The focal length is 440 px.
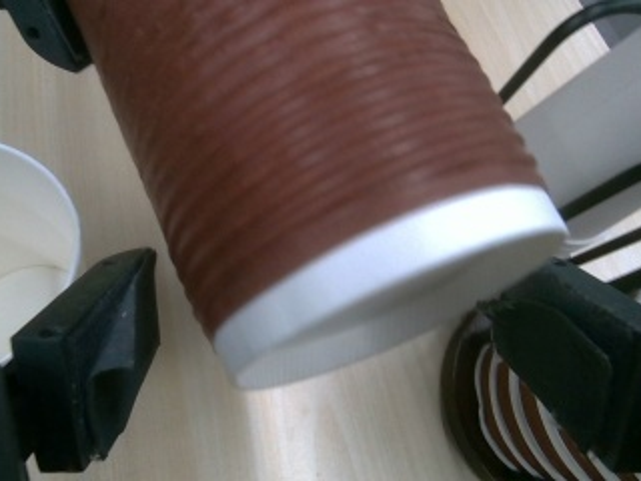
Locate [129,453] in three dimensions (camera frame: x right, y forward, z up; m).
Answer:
(-0.082, 0.180, -0.092)

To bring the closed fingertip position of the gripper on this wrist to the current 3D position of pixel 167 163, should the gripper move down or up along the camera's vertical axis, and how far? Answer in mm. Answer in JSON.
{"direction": "up", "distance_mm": 19}

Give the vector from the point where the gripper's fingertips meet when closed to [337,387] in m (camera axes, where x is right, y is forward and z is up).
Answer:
(0.008, 0.105, -0.067)

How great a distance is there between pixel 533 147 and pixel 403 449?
155 millimetres

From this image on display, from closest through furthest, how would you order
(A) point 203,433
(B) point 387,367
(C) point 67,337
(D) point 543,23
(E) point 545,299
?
(C) point 67,337 < (E) point 545,299 < (A) point 203,433 < (B) point 387,367 < (D) point 543,23

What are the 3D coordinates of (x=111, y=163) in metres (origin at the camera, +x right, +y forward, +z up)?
(-0.114, 0.229, 0.042)

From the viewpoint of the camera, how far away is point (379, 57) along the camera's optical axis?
0.065 m

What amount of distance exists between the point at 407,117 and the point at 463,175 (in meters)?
0.011

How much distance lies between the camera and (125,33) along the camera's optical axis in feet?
0.239

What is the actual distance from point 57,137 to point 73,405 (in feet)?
0.704

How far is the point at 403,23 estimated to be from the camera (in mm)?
69

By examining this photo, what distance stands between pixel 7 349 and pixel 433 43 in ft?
0.677

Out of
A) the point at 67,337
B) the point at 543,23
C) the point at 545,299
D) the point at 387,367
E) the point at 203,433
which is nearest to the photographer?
the point at 67,337

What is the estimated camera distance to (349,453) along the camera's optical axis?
0.678ft

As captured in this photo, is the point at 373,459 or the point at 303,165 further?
the point at 373,459

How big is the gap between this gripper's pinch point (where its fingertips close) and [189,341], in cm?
11.9

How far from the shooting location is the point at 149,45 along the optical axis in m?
0.069

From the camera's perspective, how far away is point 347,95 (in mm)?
62

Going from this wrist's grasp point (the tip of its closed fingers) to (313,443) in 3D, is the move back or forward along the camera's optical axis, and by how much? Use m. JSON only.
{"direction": "forward", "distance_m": 0.091}

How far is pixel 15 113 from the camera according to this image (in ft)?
0.739

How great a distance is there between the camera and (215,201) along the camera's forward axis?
66mm

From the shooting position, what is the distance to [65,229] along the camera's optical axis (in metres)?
0.142

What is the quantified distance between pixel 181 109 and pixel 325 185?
0.027 m

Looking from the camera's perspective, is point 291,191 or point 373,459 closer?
point 291,191

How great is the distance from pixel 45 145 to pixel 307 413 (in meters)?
0.196

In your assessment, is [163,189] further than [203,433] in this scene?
No

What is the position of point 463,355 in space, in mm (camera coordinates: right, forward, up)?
(74, 232, -60)
